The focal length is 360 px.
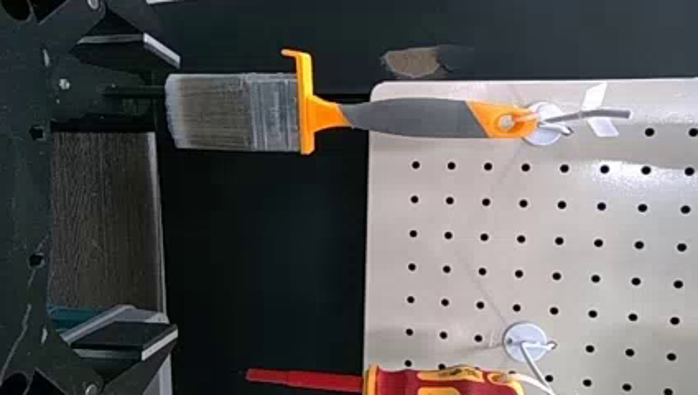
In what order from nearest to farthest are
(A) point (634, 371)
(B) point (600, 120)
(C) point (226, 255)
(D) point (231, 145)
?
(B) point (600, 120) < (D) point (231, 145) < (A) point (634, 371) < (C) point (226, 255)

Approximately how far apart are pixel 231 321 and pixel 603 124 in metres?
0.391

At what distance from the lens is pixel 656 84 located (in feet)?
0.878

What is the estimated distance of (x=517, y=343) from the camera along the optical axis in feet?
0.977

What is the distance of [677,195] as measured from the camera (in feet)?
0.901

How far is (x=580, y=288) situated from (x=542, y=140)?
127 millimetres

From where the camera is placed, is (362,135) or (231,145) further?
(362,135)

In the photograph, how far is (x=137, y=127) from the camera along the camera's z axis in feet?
1.289

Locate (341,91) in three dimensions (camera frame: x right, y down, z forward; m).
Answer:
(-0.008, -0.103, 0.350)

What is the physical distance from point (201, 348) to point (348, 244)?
0.216m

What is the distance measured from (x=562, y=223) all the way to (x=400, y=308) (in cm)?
15.2

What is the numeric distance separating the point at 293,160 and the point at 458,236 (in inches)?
7.26

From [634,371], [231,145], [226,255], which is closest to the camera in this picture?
[231,145]

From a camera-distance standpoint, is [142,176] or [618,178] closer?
[618,178]

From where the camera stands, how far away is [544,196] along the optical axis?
0.291 metres

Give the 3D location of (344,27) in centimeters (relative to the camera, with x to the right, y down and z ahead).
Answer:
(-0.5, -17.4, 36.3)

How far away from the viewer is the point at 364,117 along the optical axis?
22.6 cm

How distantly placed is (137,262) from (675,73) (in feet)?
1.875

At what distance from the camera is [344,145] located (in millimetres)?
370

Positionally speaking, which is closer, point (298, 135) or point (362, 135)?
point (298, 135)

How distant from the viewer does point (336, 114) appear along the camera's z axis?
8.92 inches

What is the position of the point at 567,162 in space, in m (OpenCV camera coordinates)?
(0.176, -0.028, 0.286)

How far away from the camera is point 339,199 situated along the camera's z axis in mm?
374
